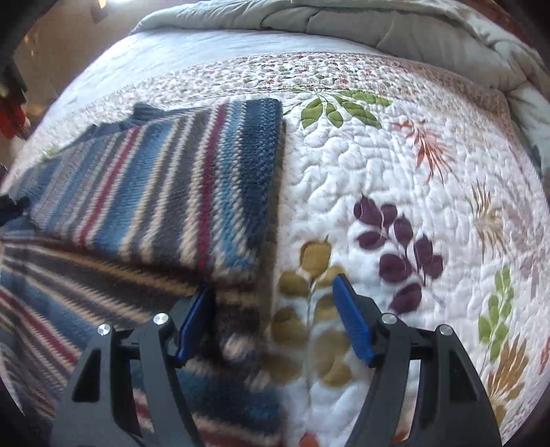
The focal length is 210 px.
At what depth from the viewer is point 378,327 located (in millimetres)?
71

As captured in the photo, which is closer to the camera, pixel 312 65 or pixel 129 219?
pixel 129 219

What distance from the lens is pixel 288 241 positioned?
0.459 ft

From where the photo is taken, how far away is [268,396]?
0.084m

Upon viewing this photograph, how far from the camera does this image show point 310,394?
0.095 metres

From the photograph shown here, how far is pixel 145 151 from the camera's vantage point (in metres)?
0.167

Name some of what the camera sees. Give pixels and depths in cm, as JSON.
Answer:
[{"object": "sweater", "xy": [154, 171], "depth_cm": 15.0}, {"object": "floral quilt", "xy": [395, 165], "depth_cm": 16.5}]

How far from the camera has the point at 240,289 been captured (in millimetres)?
100

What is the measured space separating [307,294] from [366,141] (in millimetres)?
151

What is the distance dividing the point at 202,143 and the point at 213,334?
0.458 ft

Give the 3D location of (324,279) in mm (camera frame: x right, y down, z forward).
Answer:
(30, 34, 127)

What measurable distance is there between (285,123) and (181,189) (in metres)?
0.124

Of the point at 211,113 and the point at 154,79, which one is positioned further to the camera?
the point at 154,79

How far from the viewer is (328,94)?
8.56 inches

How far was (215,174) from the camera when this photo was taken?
13.3cm

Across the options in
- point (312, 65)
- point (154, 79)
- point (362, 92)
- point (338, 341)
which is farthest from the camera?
point (154, 79)

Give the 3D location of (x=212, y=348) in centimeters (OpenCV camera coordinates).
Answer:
(-3.4, 6.5, 9.6)

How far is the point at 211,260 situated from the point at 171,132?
154 millimetres
